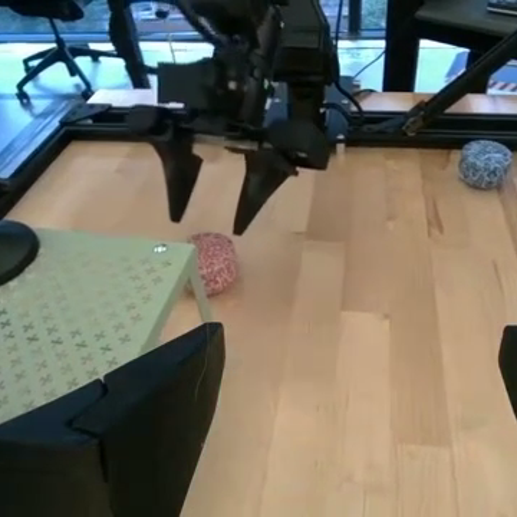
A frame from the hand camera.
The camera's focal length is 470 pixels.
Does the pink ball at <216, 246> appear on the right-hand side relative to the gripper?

No

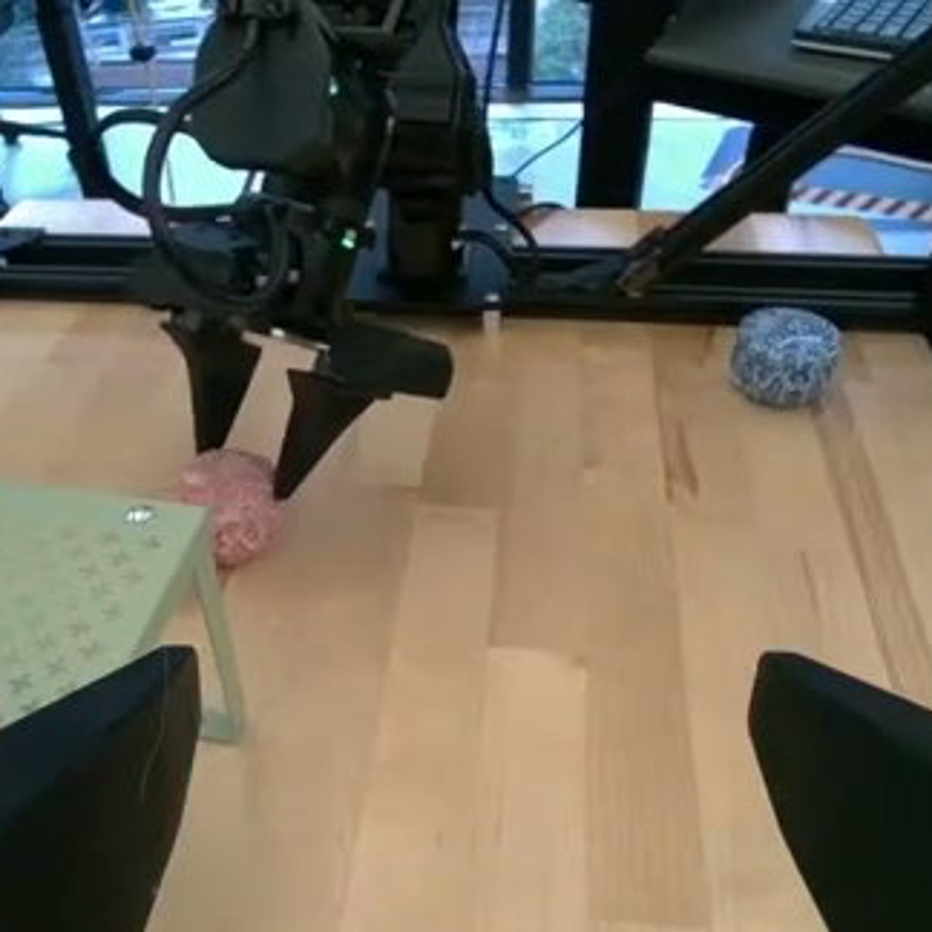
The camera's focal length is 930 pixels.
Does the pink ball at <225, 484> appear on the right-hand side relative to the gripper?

No

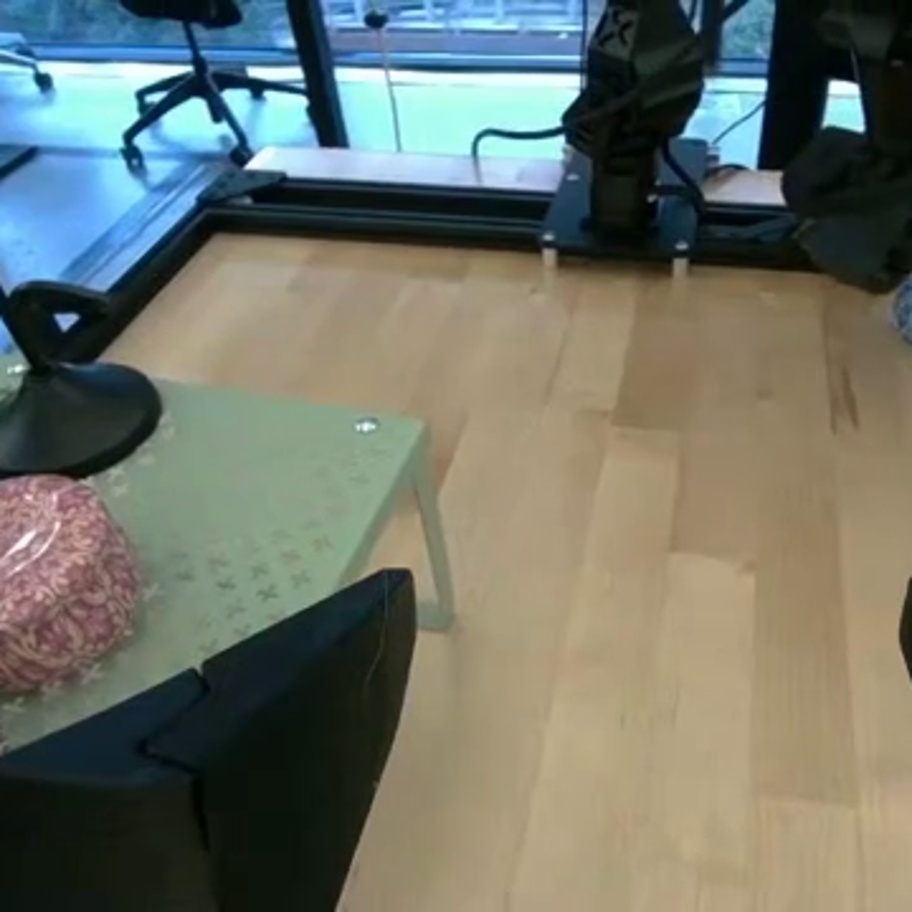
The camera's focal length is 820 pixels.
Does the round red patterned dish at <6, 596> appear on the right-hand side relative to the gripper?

No

